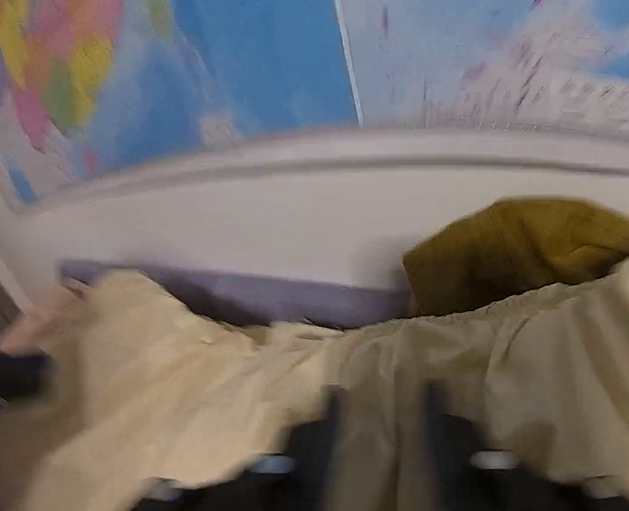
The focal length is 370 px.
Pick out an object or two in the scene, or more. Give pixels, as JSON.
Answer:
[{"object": "olive garment", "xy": [529, 248]}]

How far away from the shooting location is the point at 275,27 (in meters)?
0.143

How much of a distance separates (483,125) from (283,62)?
0.091 meters

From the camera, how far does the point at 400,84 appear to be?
0.135 metres

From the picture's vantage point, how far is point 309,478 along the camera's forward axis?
0.234 ft

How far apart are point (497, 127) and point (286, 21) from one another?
9.9 cm

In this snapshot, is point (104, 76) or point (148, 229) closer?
point (104, 76)

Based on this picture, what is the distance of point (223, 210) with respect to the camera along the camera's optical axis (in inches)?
9.20

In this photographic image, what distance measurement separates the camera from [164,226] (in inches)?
11.06

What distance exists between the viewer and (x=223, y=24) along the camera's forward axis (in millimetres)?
152

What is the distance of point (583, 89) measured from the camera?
0.321 feet

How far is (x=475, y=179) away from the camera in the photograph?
0.143 m

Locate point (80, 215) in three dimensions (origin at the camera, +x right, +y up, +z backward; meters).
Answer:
(-0.266, 0.052, -0.357)

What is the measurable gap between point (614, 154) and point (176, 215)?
0.878 ft

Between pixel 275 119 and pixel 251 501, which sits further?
pixel 275 119

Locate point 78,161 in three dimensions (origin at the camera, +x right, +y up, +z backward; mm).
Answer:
(-228, 94, -295)

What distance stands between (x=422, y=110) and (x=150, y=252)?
268 mm

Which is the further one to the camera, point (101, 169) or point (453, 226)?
point (101, 169)
